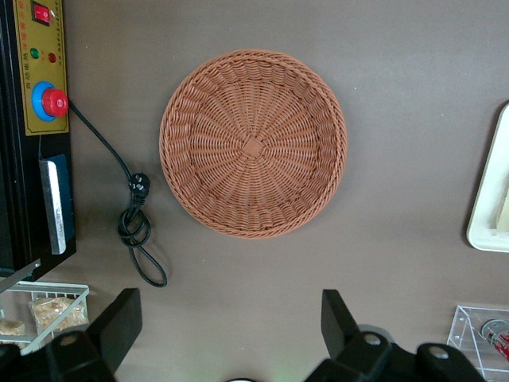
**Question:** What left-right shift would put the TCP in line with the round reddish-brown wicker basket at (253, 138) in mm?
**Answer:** right 9 mm

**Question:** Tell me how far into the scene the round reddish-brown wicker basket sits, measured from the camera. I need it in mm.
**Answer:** 516 mm

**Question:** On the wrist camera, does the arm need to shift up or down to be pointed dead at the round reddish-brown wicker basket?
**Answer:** up

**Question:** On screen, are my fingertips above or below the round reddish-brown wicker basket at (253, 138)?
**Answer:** below

